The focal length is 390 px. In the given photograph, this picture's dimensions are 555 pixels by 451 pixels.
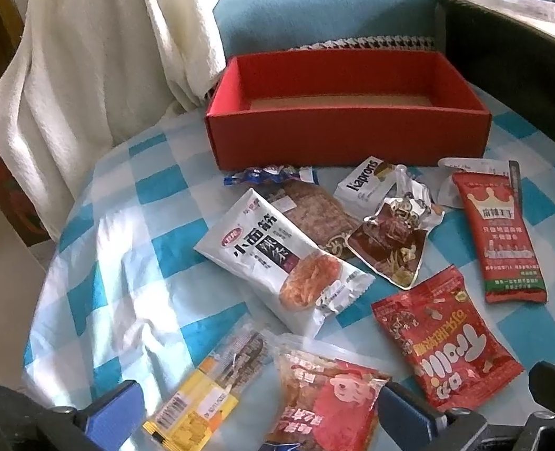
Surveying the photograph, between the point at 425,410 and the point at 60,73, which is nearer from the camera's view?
the point at 425,410

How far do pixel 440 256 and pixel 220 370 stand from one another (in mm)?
203

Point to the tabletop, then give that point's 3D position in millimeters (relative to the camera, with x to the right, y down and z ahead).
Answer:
(132, 267), at (-134, 36, 345)

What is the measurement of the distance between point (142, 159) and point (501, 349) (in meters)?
0.444

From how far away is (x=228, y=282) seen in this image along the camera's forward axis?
12.53 inches

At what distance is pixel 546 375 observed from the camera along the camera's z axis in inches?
4.91

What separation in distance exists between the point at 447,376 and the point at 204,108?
1.551ft

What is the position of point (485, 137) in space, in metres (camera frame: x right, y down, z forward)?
(0.214, -0.099, 0.361)

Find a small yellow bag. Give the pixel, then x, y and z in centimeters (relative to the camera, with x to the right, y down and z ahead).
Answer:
(201, 406), at (-5.2, 12.1, 24.2)

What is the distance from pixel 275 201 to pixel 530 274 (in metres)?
0.239

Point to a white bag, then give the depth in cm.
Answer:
(285, 267), 29.3 cm

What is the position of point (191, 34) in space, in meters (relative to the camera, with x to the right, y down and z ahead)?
(-0.104, -0.248, 0.451)

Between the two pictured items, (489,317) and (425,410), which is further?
(489,317)

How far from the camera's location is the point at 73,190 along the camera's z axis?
1.778ft

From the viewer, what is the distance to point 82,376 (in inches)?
11.13

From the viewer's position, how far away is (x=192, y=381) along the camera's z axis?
25.5 centimetres

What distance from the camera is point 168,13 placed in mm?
439

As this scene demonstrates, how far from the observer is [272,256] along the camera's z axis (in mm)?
301

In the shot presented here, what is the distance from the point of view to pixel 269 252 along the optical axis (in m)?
0.304

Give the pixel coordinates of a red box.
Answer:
(345, 133)

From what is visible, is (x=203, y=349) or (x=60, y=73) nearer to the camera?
(x=203, y=349)
